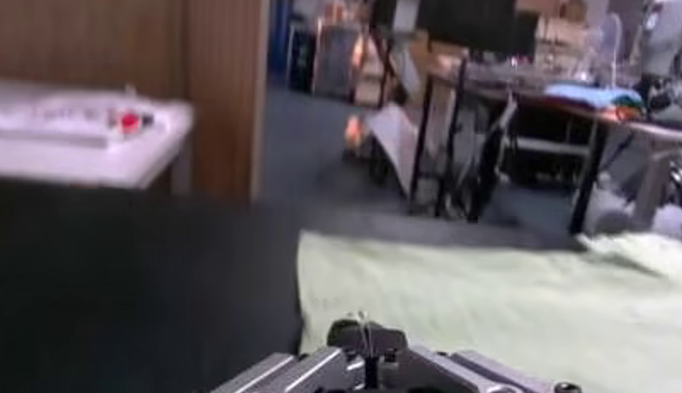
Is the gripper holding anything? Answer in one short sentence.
No, the gripper doesn't appear to be holding anything.

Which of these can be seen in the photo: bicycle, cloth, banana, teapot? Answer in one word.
Cloth

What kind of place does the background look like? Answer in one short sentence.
It looks like a cluttered workshop or lab with tables and equipment.

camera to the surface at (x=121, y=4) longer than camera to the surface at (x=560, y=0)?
no

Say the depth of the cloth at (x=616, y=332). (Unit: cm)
45.7

